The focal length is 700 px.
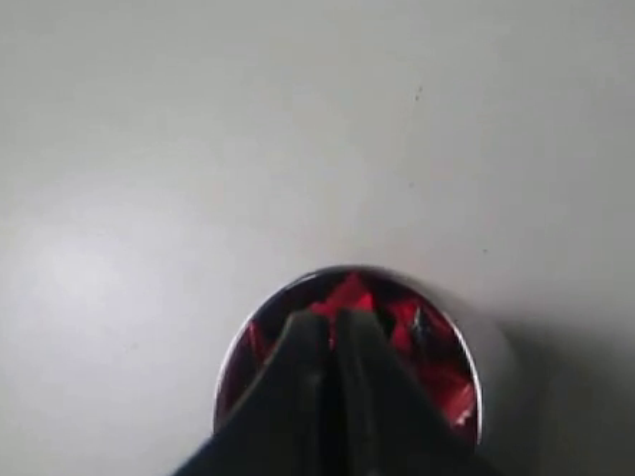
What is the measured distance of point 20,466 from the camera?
11.64 inches

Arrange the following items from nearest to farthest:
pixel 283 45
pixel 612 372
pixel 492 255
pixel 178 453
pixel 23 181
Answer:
pixel 612 372
pixel 492 255
pixel 178 453
pixel 283 45
pixel 23 181

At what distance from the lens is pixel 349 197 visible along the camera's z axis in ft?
0.868

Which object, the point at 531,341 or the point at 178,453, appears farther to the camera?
the point at 178,453

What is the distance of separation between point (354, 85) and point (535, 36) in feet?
0.232

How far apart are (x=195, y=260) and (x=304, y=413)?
8.13 inches

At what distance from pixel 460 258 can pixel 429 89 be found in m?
0.067

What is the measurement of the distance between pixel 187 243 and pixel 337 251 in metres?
0.068

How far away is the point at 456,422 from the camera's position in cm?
15.3

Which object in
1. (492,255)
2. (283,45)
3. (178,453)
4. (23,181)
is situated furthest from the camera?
(23,181)

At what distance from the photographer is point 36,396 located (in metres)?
0.302

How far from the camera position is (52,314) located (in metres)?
0.311

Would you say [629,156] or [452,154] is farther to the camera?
[452,154]

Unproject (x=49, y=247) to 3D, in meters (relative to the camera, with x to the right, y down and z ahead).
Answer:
(-0.120, 0.004, 0.322)

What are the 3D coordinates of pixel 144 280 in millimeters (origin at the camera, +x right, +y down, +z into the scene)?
(-71, 17, 295)

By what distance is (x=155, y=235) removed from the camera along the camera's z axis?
0.299m

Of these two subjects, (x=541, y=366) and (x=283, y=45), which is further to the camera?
(x=283, y=45)

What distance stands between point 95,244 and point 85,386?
0.194 feet

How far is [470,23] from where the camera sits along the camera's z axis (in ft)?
0.859

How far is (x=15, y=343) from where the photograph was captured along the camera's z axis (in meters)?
0.315

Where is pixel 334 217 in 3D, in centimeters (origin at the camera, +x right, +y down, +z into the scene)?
(0.6, -0.8, 26.5)

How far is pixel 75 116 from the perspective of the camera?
339mm

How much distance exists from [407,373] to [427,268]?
150 mm
